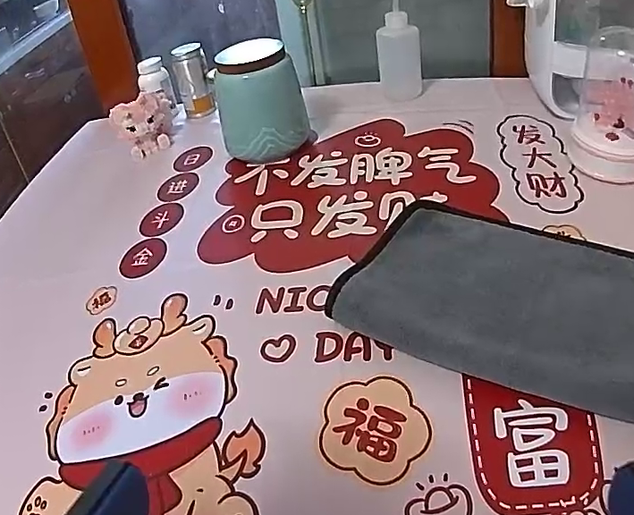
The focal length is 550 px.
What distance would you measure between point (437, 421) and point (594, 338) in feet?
0.48

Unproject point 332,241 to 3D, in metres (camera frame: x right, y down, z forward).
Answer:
(0.015, -0.016, 0.557)

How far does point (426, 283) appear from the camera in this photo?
47.2 cm

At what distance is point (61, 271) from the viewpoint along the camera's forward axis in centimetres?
60.6

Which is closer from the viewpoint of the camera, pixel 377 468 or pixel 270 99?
pixel 377 468

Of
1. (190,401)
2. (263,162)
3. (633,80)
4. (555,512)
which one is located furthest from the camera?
(263,162)

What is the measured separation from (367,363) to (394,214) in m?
0.20

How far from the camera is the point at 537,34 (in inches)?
25.30

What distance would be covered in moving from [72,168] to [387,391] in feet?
2.13

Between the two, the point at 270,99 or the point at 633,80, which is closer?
the point at 633,80

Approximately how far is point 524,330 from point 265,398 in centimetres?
21.6

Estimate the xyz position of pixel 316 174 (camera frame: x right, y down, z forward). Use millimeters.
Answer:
(-2, -100, 657)

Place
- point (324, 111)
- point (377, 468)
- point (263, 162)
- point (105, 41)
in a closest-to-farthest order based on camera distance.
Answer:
1. point (377, 468)
2. point (263, 162)
3. point (324, 111)
4. point (105, 41)

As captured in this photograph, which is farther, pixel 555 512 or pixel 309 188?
pixel 309 188

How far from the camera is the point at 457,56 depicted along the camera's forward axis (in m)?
0.85

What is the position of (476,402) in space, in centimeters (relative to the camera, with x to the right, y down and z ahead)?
(11.8, 10.8, 38.5)

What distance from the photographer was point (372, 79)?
89.8cm

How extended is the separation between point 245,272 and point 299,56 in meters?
0.49

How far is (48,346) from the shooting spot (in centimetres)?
51.3

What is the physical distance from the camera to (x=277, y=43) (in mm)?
655

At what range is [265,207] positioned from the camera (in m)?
0.62

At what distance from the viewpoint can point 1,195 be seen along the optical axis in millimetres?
1195

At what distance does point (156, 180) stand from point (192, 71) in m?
0.21
